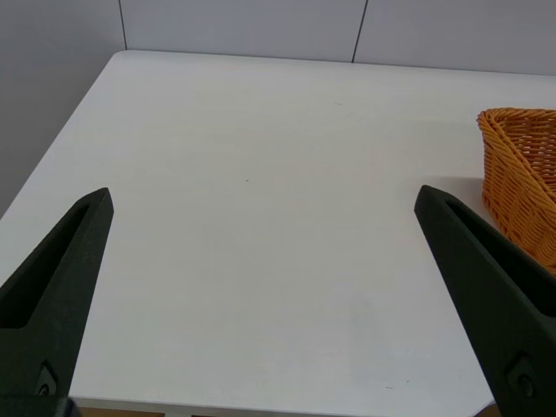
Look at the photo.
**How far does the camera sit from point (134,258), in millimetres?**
357 millimetres

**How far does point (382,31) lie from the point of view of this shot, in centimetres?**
70.0 centimetres

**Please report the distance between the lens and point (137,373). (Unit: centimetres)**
28.3 centimetres

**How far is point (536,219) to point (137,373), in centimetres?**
35.6 centimetres

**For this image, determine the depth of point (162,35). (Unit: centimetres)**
68.1 centimetres

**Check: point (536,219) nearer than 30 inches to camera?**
Yes

